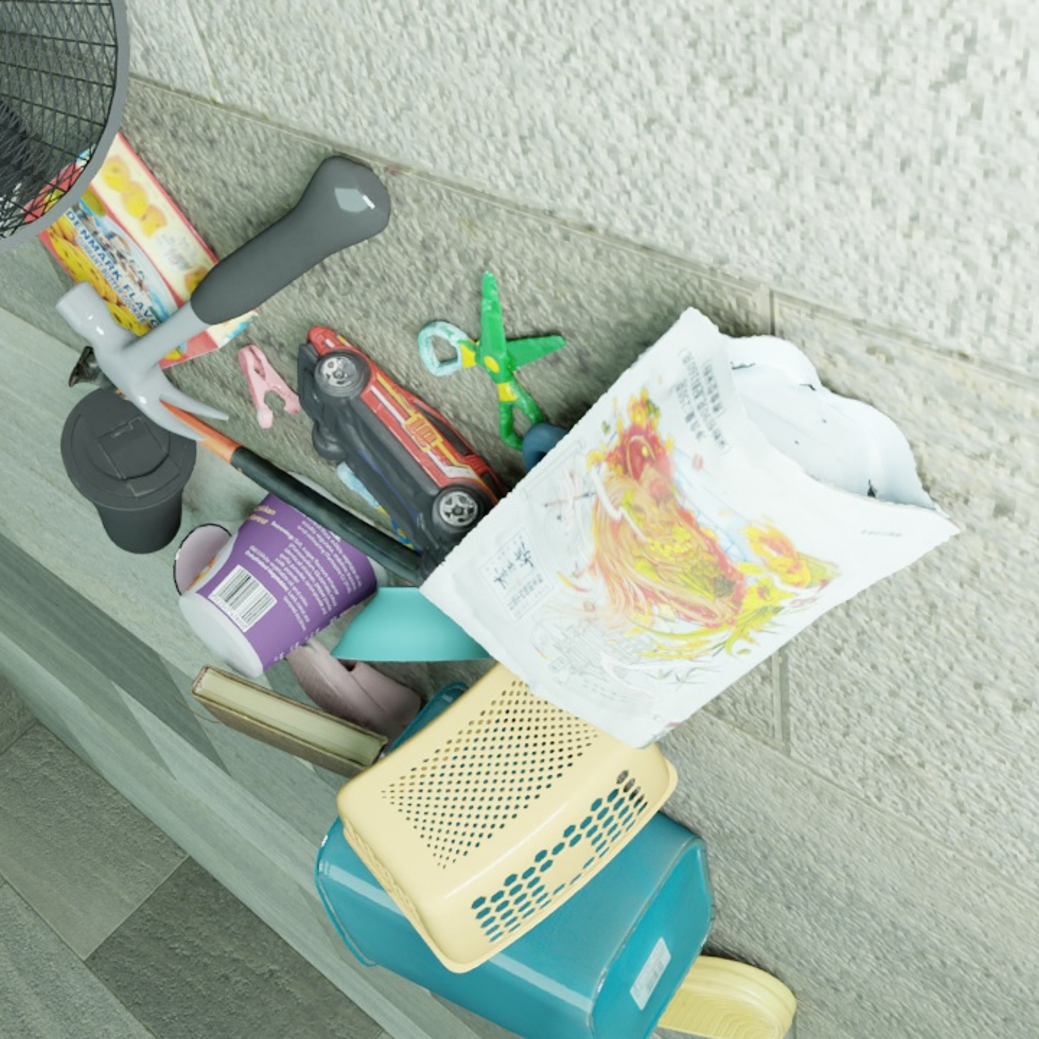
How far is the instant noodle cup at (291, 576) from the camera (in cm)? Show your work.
Edge pixels: (194, 633), (331, 531)
Physical size across the view ≈ 12.8 cm
Size in the image = √((331 − 194)² + (633 − 531)²) = 171 px
Focal length ≈ 1320 px
Distance from the camera = focal length × physical size / size in the image = 1320 × 12.8 / 171 = 98.8 cm
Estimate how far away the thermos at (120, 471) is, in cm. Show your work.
Edge pixels: (61, 433), (182, 510)
Physical size across the view ≈ 12.3 cm
Size in the image = √((182 − 61)² + (510 − 433)²) = 143 px
Distance from the camera = focal length × physical size / size in the image = 1320 × 12.3 / 143 = 113.5 cm
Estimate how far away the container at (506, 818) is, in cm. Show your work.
Edge pixels: (417, 934), (656, 744)
Physical size across the view ≈ 18.8 cm
Size in the image = √((656 − 417)² + (934 − 744)²) = 305 px
Distance from the camera = focal length × physical size / size in the image = 1320 × 18.8 / 305 = 81.4 cm
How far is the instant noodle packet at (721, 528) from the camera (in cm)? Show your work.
Edge pixels: (557, 706), (861, 402)
Physical size across the view ≈ 19.5 cm
Size in the image = √((861 − 557)² + (706 − 402)²) = 430 px
Distance from the camera = focal length × physical size / size in the image = 1320 × 19.5 / 430 = 59.9 cm
